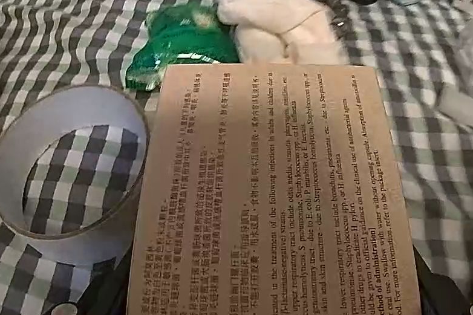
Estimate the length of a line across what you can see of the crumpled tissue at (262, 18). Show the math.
Actual span ≈ 6.1 cm
Opposite edges: (219, 18), (331, 18)
Apparent span = 331 − 219 = 112 px
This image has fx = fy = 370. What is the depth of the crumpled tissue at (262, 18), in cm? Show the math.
Distance = focal length × actual span / apparent span = 370 × 6.1 / 112 = 20.2 cm
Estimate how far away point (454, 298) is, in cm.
8.0
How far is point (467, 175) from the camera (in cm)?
18.1
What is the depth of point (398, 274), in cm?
8.5
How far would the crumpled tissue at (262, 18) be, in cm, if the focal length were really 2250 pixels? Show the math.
Distance = focal length × actual span / apparent span = 2250 × 6.1 / 112 = 122.5 cm
